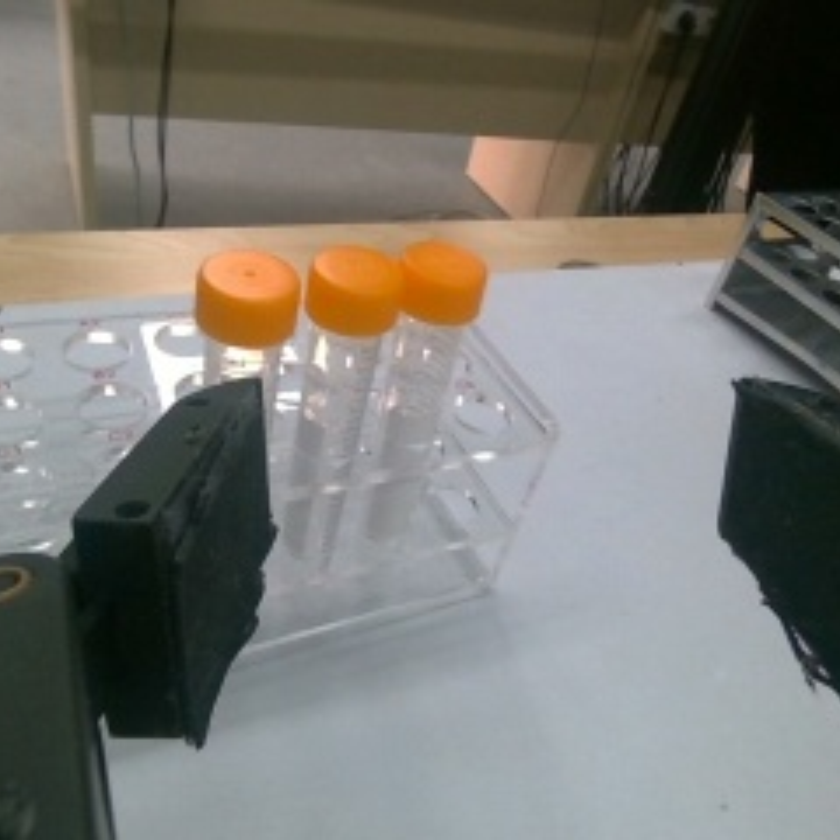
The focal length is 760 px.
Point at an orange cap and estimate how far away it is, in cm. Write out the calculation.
Position in the image: (246, 292)
Endpoints: (197, 299), (299, 299)
Apparent size = 299 - 197 = 102 px
Actual size ≈ 2.0 cm
Distance from the camera = focal length · actual size / apparent size = 760 · 2.0 / 102 = 14.9 cm
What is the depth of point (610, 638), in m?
0.255
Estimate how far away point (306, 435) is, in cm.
18.7
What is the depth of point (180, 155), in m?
2.071
